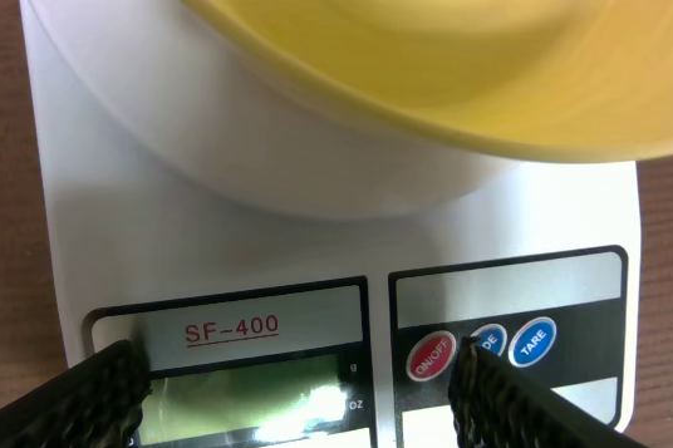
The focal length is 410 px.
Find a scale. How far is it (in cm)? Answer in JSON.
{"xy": [296, 315], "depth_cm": 10.0}
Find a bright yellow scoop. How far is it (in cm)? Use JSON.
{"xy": [556, 80], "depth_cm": 7.6}
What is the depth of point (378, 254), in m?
0.101
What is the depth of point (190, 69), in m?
0.082
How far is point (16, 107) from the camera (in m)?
0.111
